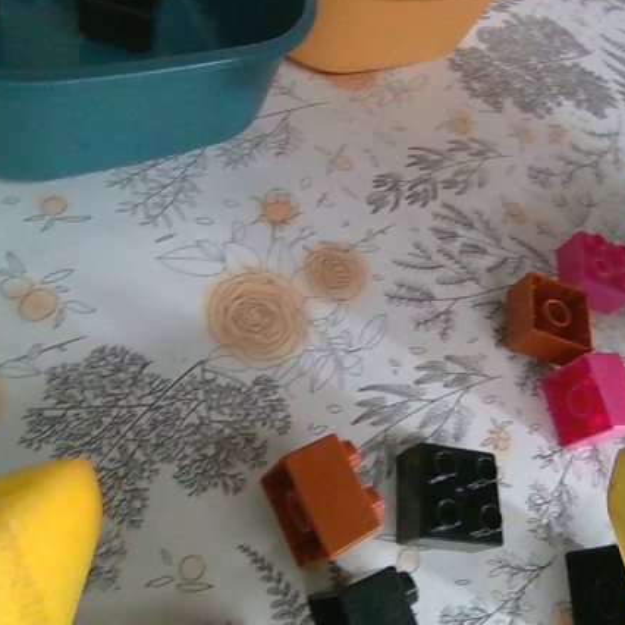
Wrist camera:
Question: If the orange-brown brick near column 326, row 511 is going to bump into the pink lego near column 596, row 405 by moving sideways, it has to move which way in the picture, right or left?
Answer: right

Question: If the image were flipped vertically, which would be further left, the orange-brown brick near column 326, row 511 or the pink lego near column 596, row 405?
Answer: the orange-brown brick

